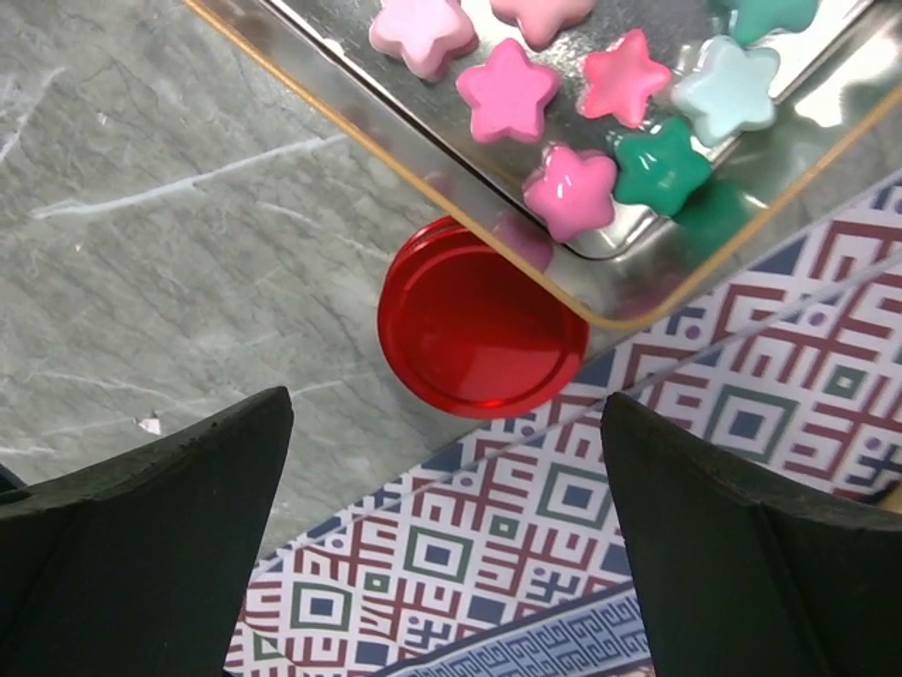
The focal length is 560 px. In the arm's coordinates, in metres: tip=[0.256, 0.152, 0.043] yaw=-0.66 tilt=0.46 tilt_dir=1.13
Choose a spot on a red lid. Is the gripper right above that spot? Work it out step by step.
Red lid: pixel (477, 339)
Going straight down, the gripper lands at: (452, 368)
Error right in the picture ≈ 0.008 m
Error up in the picture ≈ 0.010 m
Picture right, in the arm's axes = (cos(yaw), sin(yaw)) = (cos(-0.66), sin(-0.66)) = (0.790, -0.613)
Picture up, in the arm's axes = (-sin(yaw), cos(yaw)) = (0.613, 0.790)
Move = error right × picture right + error up × picture up = 0.008 × (0.790, -0.613) + 0.010 × (0.613, 0.790) = (0.012, 0.003) m
Goal = tip + move = (0.256, 0.152) + (0.012, 0.003) = (0.268, 0.155) m
Length of the move = √(0.012² + 0.003²) = 0.012 m
Lined up (within 0.02 m)? 0.012 < 0.02, so yes
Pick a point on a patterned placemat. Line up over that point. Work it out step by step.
Patterned placemat: pixel (481, 564)
Going straight down, the gripper lands at: (452, 368)
Error right in the picture ≈ 0.008 m
Error up in the picture ≈ -0.095 m
Picture right, in the arm's axes = (cos(yaw), sin(yaw)) = (cos(-0.66), sin(-0.66)) = (0.790, -0.613)
Picture up, in the arm's axes = (-sin(yaw), cos(yaw)) = (0.613, 0.790)
Move = error right × picture right + error up × picture up = 0.008 × (0.790, -0.613) + (-0.095) × (0.613, 0.790) = (-0.052, -0.080) m
Goal = tip + move = (0.256, 0.152) + (-0.052, -0.080) = (0.204, 0.072) m
Length of the move = √((-0.052)² + (-0.080)²) = 0.095 m
Lined up already (within 0.02 m)? 0.095 ≥ 0.02, so no
